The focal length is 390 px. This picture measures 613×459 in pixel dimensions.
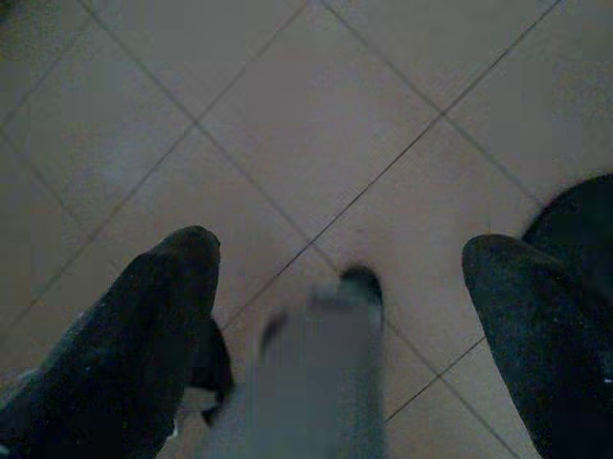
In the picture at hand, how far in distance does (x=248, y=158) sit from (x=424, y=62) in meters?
0.31

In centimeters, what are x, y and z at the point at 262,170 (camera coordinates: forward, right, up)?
(62.6, -7.1, 8.8)

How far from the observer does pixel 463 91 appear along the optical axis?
57.4cm

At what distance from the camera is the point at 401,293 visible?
23.66 inches

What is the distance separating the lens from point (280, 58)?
62.1 cm

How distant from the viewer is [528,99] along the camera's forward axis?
0.56m

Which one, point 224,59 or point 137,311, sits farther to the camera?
point 224,59

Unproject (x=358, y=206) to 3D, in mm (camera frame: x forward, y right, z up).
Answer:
(606, 81, 30)

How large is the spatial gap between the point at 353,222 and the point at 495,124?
0.827ft

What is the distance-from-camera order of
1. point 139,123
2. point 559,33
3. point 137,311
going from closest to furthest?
point 137,311, point 559,33, point 139,123

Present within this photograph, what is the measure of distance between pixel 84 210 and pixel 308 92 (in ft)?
1.45

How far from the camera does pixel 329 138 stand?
611mm

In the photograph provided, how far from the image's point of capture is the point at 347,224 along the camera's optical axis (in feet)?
1.99

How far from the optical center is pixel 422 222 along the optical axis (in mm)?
593

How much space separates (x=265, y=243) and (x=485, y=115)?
385 mm

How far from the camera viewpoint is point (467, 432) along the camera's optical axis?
22.59 inches

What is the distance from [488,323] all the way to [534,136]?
1.869ft

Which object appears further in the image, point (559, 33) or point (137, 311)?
point (559, 33)

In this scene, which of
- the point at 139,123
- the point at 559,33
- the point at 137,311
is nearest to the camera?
the point at 137,311

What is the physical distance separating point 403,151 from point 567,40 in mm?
268

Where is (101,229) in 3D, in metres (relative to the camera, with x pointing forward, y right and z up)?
(0.678, -0.360, -0.009)

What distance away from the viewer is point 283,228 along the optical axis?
2.040 feet
